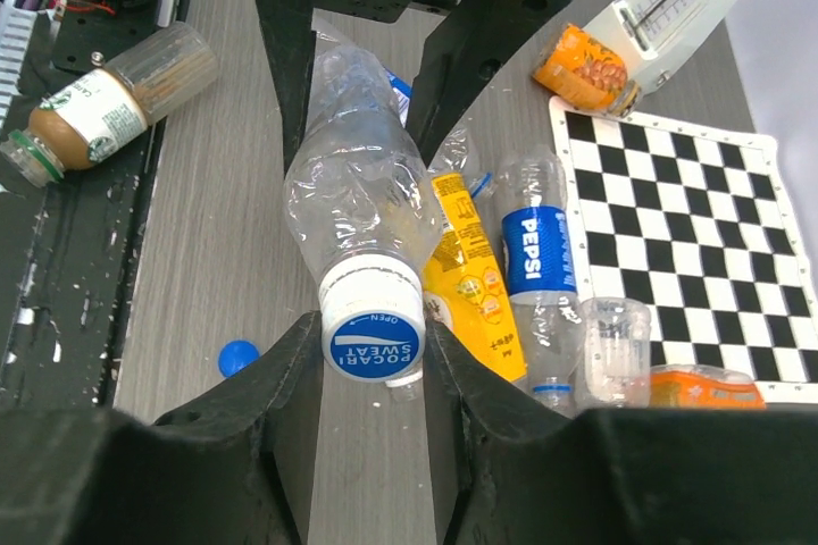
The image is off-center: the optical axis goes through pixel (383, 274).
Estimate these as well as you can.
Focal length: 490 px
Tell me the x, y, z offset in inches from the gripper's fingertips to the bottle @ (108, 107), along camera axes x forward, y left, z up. (8.1, 7.8, 5.4)
